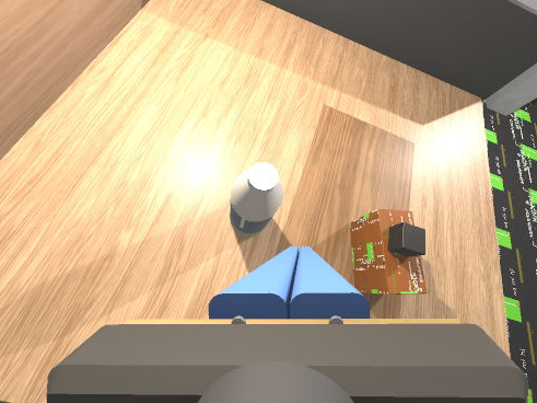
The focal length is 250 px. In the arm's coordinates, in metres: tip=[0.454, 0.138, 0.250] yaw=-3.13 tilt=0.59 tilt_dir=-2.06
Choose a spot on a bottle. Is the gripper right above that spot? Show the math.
Bottle: pixel (255, 200)
Spot straight below the gripper: (260, 268)
Error right in the picture ≈ -0.026 m
Error up in the picture ≈ 0.059 m
Picture right, in the arm's axes = (cos(yaw), sin(yaw)) = (cos(-3.13), sin(-3.13)) = (-1.000, -0.012)
Picture up, in the arm's axes = (-sin(yaw), cos(yaw)) = (0.012, -1.000)
Move = error right × picture right + error up × picture up = -0.026 × (-1.000, -0.012) + 0.059 × (0.012, -1.000) = (0.027, -0.059) m
Goal = tip + move = (0.454, 0.138) + (0.027, -0.059) = (0.481, 0.079) m
Length of the move = √(0.027² + (-0.059)²) = 0.065 m
Lined up (within 0.02 m)? 0.065 ≥ 0.02, so no
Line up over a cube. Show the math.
Cube: pixel (407, 240)
Spot straight below the gripper: (260, 268)
Error right in the picture ≈ 0.167 m
Error up in the picture ≈ 0.028 m
Picture right, in the arm's axes = (cos(yaw), sin(yaw)) = (cos(-3.13), sin(-3.13)) = (-1.000, -0.012)
Picture up, in the arm's axes = (-sin(yaw), cos(yaw)) = (0.012, -1.000)
Move = error right × picture right + error up × picture up = 0.167 × (-1.000, -0.012) + 0.028 × (0.012, -1.000) = (-0.167, -0.030) m
Goal = tip + move = (0.454, 0.138) + (-0.167, -0.030) = (0.287, 0.108) m
Length of the move = √((-0.167)² + (-0.030)²) = 0.170 m
Lined up to begin with (within 0.02 m)? 0.170 ≥ 0.02, so no
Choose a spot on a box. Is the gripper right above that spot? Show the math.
Box: pixel (380, 261)
Spot straight below the gripper: (260, 268)
Error right in the picture ≈ 0.152 m
Error up in the picture ≈ 0.006 m
Picture right, in the arm's axes = (cos(yaw), sin(yaw)) = (cos(-3.13), sin(-3.13)) = (-1.000, -0.012)
Picture up, in the arm's axes = (-sin(yaw), cos(yaw)) = (0.012, -1.000)
Move = error right × picture right + error up × picture up = 0.152 × (-1.000, -0.012) + 0.006 × (0.012, -1.000) = (-0.152, -0.008) m
Goal = tip + move = (0.454, 0.138) + (-0.152, -0.008) = (0.302, 0.130) m
Length of the move = √((-0.152)² + (-0.008)²) = 0.152 m
Lined up (within 0.02 m)? 0.152 ≥ 0.02, so no
